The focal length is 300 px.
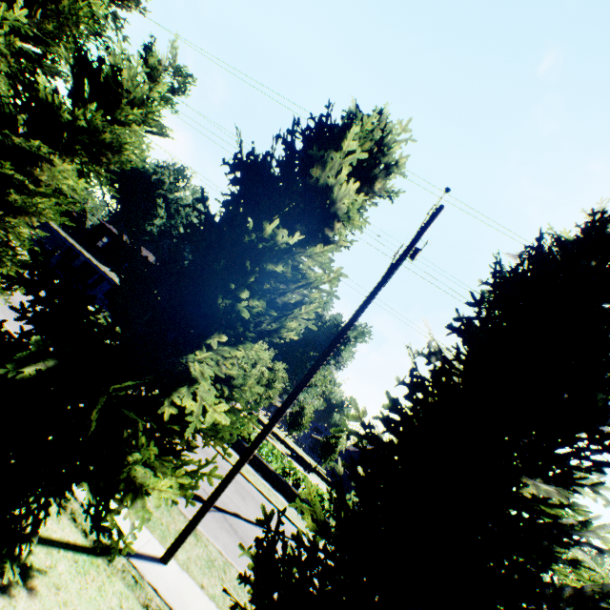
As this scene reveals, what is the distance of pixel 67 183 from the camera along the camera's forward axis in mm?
7719

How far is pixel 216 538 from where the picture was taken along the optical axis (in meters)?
9.13

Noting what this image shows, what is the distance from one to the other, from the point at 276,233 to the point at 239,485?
1427cm

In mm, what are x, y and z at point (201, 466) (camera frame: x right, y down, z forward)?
(-1660, 2593, 4895)

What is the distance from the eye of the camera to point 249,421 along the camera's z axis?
5.10m

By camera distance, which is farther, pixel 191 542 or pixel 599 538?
pixel 191 542

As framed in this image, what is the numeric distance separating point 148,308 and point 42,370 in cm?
153

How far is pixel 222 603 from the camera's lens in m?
6.66

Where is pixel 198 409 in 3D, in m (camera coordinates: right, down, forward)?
(-1.53, 1.50, 4.39)

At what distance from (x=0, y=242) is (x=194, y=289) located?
17.7 ft

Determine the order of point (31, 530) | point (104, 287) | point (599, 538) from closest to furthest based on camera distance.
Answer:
point (599, 538) → point (31, 530) → point (104, 287)

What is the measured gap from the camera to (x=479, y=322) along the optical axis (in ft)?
18.4

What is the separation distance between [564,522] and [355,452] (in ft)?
208

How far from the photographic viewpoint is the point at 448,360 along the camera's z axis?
18.9ft

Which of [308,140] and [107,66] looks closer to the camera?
[308,140]

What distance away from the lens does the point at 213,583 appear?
23.0ft

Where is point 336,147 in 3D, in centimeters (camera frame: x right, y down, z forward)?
(59, -293, 567)

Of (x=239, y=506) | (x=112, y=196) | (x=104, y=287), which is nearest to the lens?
(x=239, y=506)

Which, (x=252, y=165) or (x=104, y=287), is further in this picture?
(x=104, y=287)

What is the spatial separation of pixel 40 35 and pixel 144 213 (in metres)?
52.2

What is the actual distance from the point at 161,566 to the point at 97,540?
2.43 meters

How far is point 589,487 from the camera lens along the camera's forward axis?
13.0ft

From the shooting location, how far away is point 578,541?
347 centimetres
